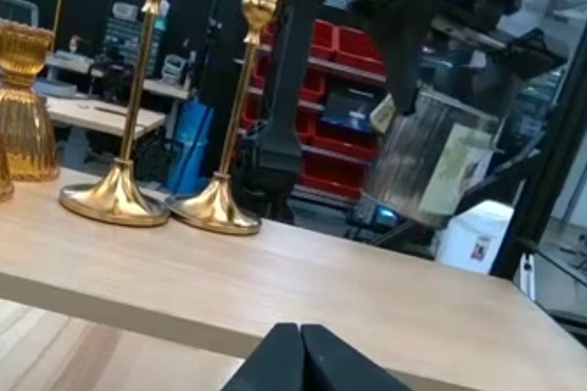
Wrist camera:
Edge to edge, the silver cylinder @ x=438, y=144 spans 8.3 cm.
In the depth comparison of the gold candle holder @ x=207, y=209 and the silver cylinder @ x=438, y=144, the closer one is the gold candle holder.
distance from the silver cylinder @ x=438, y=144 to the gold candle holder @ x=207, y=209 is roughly 19.5 cm
